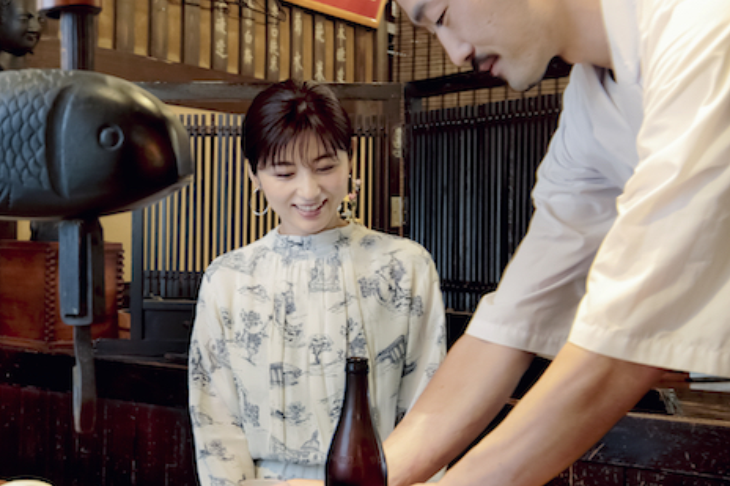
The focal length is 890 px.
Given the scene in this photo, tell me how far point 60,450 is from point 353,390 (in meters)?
2.46

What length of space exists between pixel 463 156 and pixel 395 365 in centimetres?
111

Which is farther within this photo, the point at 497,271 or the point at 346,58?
the point at 346,58

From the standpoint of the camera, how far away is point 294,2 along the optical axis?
495 centimetres

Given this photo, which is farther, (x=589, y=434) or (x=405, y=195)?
(x=405, y=195)

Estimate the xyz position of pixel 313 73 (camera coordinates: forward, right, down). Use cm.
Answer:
(522, -30, -101)

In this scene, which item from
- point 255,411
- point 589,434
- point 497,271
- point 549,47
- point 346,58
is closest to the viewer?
point 589,434

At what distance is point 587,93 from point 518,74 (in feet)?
0.57

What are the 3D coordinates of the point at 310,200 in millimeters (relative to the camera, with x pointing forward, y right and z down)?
(2434, -151, -117)

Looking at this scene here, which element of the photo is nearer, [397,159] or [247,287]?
[247,287]

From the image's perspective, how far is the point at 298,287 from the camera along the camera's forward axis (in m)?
2.50

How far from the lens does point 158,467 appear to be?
327 cm

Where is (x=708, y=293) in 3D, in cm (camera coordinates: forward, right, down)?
(104, 39, 6)

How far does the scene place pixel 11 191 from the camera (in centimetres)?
64

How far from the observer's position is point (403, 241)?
257 cm

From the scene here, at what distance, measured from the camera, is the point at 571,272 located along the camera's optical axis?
5.12ft

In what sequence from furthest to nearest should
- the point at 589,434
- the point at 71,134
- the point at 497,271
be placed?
the point at 497,271 > the point at 589,434 > the point at 71,134

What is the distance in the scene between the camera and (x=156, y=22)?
13.9ft

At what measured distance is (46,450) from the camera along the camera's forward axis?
11.5 feet

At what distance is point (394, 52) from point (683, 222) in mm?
4942

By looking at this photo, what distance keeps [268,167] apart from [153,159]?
70.1 inches

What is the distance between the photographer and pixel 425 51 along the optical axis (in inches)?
225

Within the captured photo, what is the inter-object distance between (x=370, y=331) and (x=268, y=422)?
369 mm
